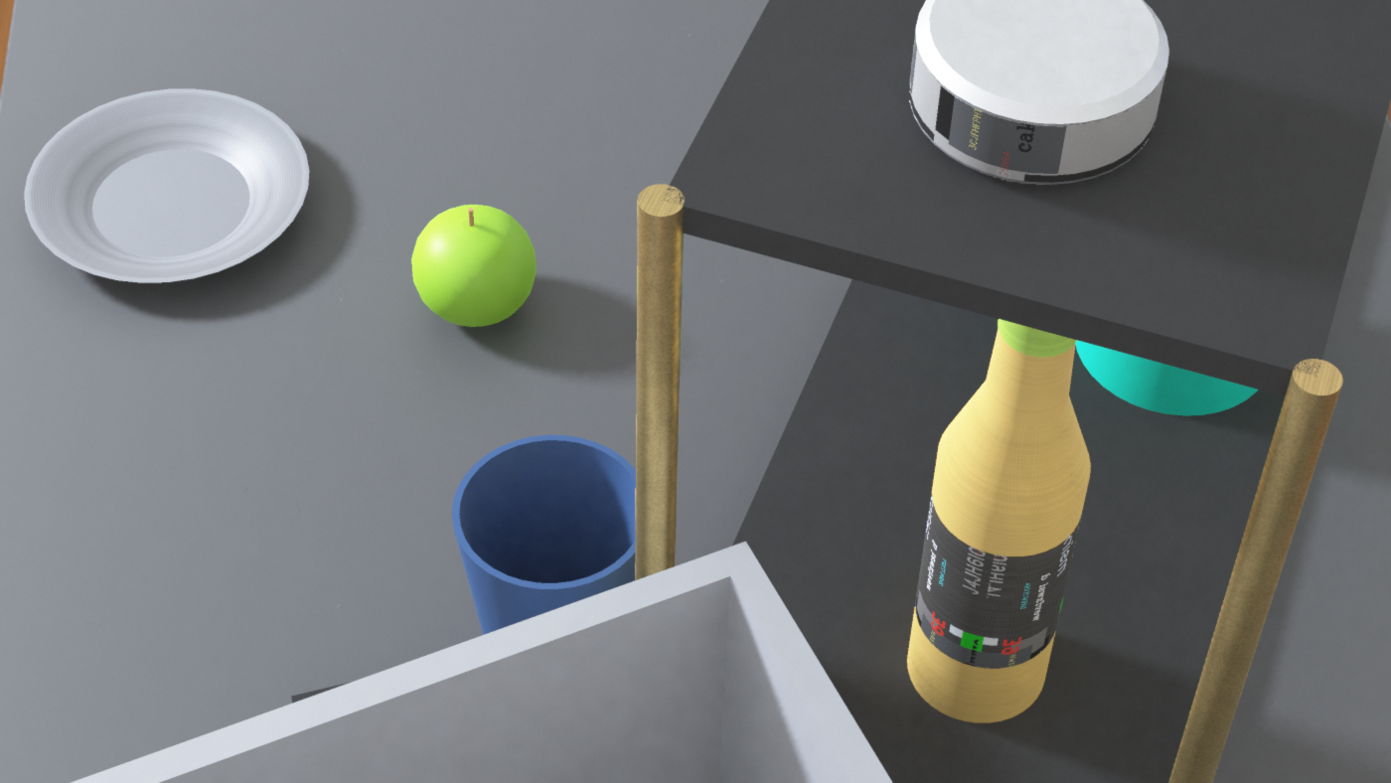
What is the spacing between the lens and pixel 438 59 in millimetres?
1348

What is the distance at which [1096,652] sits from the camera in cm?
107.8

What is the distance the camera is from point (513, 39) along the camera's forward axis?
4.464 ft

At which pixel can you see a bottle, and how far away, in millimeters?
(1001,534), 956 millimeters

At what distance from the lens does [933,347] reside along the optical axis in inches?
47.10

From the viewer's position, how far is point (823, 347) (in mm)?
1195

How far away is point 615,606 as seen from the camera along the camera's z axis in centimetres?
89.2

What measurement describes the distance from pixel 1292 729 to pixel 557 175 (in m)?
0.47

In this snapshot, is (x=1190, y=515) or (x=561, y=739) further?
(x=1190, y=515)

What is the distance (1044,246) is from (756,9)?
602mm

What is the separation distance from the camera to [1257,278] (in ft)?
2.63

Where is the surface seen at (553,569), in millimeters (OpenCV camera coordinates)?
(-62, 78, 1084)

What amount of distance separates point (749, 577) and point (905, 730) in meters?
0.18

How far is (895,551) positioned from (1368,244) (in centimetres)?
33.4

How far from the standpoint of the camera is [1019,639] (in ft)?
3.31

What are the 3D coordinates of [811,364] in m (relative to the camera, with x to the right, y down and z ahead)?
(0.056, -0.013, 1.204)

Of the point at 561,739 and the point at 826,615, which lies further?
the point at 826,615

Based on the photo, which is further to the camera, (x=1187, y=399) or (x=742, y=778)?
(x=1187, y=399)

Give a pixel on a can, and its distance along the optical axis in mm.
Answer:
(1038, 84), 809 mm
